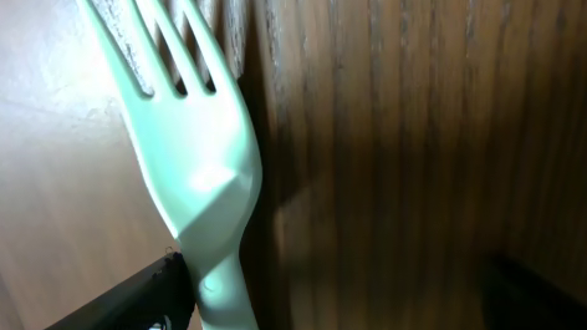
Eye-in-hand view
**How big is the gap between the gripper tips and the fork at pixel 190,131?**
4.6 centimetres.

